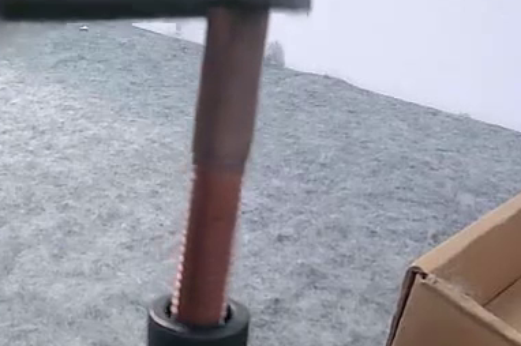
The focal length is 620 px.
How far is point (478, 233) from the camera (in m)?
0.198
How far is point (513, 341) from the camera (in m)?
0.157
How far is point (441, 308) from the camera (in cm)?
16.9
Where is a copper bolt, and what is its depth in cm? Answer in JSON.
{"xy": [236, 30], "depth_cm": 8.6}
